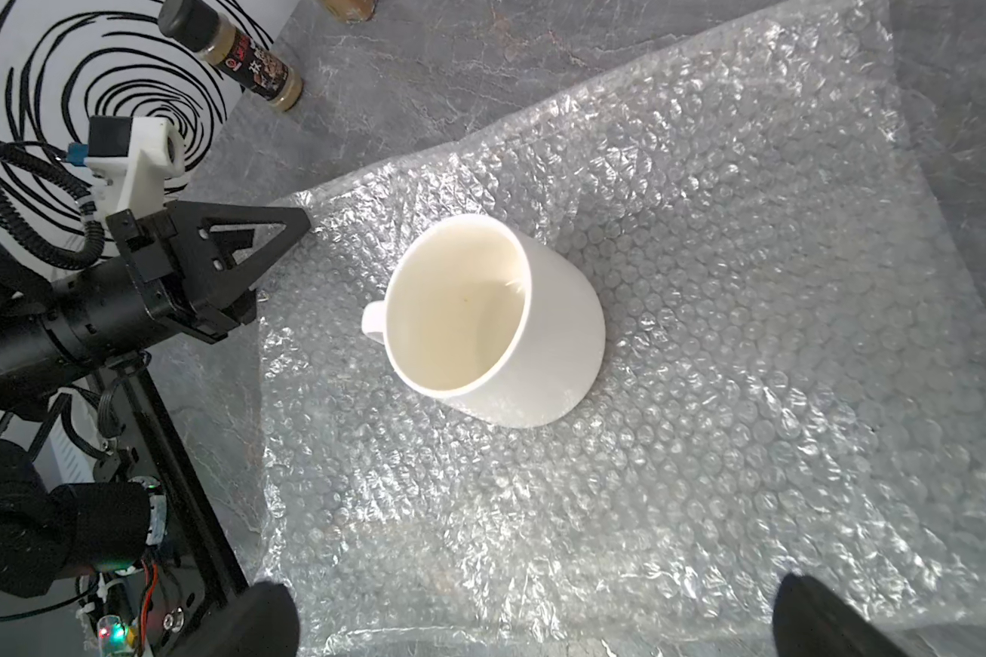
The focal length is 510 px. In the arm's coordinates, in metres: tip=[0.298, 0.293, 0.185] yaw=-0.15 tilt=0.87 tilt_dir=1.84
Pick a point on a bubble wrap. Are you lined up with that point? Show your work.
Bubble wrap: at (807, 422)
Spot straight below the gripper: (691, 539)
Offset right in the picture ≈ 0.056 m
Offset up in the picture ≈ 0.049 m
Picture right, in the arm's axes = (cos(yaw), sin(yaw)) = (cos(-0.15), sin(-0.15)) = (0.989, -0.149)
Picture up, in the arm's axes = (-sin(yaw), cos(yaw)) = (0.149, 0.989)
Move = offset right × picture right + offset up × picture up = 0.056 × (0.989, -0.149) + 0.049 × (0.149, 0.989) = (0.063, 0.040) m
Goal = tip + move = (0.298, 0.293) + (0.063, 0.040) = (0.361, 0.333) m
Distance to move = √(0.063² + 0.040²) = 0.075 m
Lined up (within 0.02 m)? 0.075 ≥ 0.02, so no
